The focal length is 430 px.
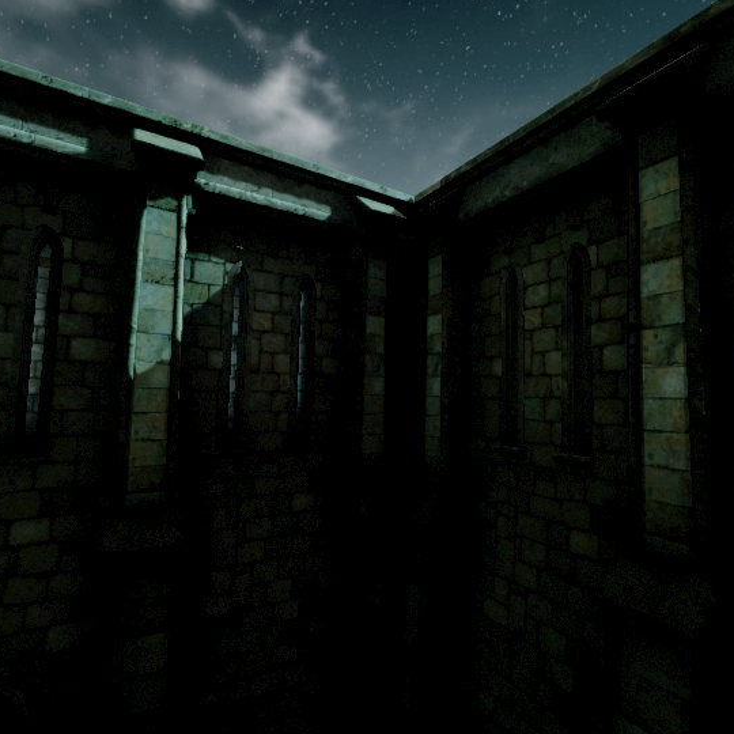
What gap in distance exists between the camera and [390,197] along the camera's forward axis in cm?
731

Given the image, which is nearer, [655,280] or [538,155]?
[655,280]

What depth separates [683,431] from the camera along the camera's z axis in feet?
11.9

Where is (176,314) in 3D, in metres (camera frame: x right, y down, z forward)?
(-2.32, -0.64, 5.44)

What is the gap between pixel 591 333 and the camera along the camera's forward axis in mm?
4882

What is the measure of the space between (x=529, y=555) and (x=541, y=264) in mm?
3705

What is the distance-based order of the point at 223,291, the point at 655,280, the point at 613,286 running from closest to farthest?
the point at 655,280 < the point at 613,286 < the point at 223,291

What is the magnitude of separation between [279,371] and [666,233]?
5.03 meters

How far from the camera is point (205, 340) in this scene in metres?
6.07

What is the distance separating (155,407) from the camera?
17.4 ft

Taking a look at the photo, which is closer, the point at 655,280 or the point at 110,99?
the point at 655,280

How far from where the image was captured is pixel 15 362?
199 inches

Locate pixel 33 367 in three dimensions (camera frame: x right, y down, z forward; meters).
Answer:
(-5.58, 0.02, 7.57)

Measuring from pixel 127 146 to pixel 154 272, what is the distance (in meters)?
1.65

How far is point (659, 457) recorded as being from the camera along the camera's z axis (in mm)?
3762

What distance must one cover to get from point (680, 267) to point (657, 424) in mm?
1409

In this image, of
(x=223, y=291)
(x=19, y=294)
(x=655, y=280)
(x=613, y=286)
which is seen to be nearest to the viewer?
(x=655, y=280)

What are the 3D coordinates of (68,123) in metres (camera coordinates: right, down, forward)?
(-3.46, -2.85, 5.24)

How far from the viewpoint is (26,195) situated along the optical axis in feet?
17.0

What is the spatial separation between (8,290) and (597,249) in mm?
6681

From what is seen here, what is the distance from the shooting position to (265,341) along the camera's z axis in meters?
6.48

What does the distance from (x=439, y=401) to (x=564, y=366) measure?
6.26 feet

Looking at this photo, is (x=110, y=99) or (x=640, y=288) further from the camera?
(x=110, y=99)
